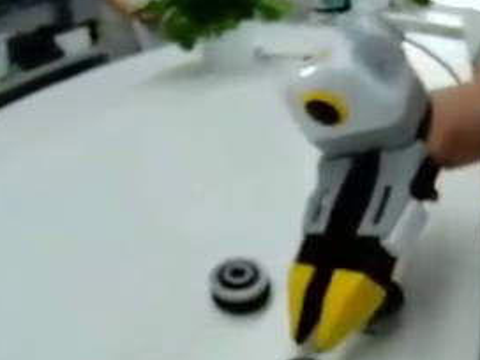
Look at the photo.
width of the metal wheel near (237,285) in scene: 0.04 m
